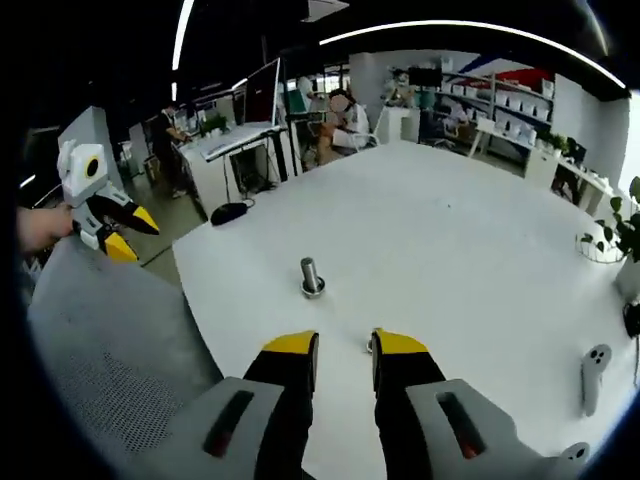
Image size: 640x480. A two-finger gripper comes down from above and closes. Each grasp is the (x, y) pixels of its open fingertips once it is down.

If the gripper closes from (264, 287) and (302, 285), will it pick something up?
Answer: No

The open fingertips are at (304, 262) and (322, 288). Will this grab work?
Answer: Yes

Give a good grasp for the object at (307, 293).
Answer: [[290, 281], [328, 268]]

